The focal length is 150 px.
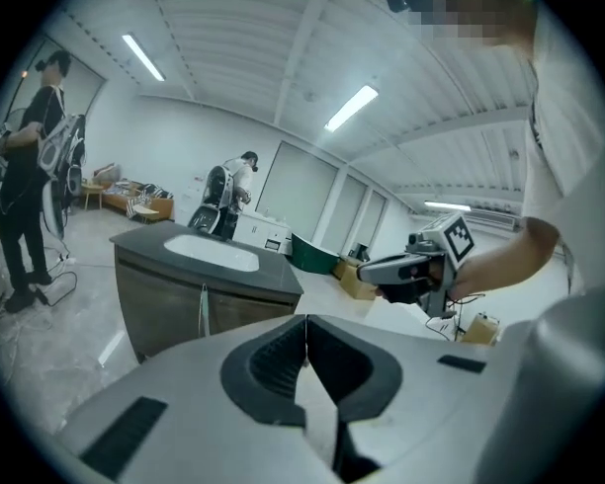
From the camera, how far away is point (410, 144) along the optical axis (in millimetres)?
1817

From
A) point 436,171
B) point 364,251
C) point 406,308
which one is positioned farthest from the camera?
point 364,251

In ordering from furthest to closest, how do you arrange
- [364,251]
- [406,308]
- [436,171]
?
[364,251]
[436,171]
[406,308]

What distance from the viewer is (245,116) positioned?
2.482 meters

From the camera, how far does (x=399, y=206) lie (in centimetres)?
426.9

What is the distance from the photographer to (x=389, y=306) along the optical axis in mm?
1538

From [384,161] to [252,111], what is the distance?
121.49 inches

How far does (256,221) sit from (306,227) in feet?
4.635

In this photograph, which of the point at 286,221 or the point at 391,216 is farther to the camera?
the point at 391,216

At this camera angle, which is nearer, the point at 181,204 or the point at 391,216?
the point at 181,204

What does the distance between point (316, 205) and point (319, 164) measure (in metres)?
1.054

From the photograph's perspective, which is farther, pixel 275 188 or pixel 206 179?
pixel 275 188

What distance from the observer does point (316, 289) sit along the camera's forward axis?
8.382ft

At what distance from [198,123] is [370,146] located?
3760mm

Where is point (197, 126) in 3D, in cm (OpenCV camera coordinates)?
(-232.1, -252.2, 237.0)

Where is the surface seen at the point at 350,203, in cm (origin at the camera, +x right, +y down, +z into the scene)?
(132.1, -105.0, 392.4)

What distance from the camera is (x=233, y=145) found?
274.3 centimetres

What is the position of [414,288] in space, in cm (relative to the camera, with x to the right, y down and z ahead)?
(18.4, 7.8, 20.5)

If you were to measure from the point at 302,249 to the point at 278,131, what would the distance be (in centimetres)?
274.7

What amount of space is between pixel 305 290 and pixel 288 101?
3349 mm

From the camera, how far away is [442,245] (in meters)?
0.166

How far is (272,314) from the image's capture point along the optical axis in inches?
23.82

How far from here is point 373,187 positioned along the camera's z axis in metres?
3.904
